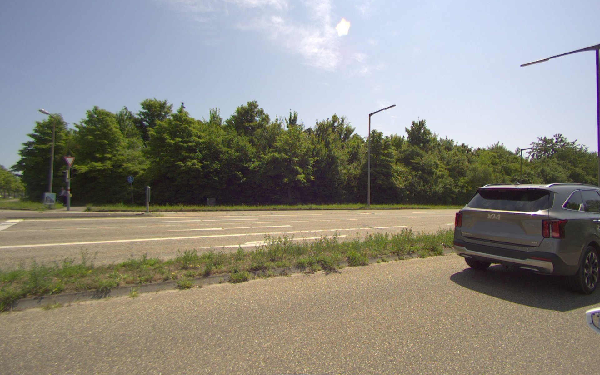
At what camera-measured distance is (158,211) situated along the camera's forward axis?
18991mm

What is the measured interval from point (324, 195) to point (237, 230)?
75.1 feet

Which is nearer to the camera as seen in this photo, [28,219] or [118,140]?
[28,219]

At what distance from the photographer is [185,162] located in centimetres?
2715

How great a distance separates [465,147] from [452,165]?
8540 mm

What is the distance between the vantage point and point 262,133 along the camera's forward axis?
32.3 meters

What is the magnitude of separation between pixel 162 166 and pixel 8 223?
54.2 feet

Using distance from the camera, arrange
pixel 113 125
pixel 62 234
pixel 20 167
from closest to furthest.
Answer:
pixel 62 234 < pixel 113 125 < pixel 20 167

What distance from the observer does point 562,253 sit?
442cm

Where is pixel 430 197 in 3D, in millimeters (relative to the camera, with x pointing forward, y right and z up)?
(39478, 16480, -899)

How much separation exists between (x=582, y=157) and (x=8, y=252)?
8651cm

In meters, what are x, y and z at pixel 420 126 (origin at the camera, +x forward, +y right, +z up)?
(47.57, 18.20, 9.38)

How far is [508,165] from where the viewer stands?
51060 mm

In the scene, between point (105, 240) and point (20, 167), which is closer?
point (105, 240)

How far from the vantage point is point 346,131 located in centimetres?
4230

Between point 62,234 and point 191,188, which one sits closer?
point 62,234

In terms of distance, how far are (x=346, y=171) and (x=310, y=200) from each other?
5.28 metres

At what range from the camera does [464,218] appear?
4950mm

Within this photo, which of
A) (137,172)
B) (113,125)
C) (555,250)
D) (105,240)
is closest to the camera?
(555,250)

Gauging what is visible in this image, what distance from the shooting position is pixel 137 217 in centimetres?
1481

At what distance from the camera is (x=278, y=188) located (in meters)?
31.2

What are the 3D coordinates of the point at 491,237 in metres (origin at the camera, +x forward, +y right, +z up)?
(4.47, 2.75, -0.66)

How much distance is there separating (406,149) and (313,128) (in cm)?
1412
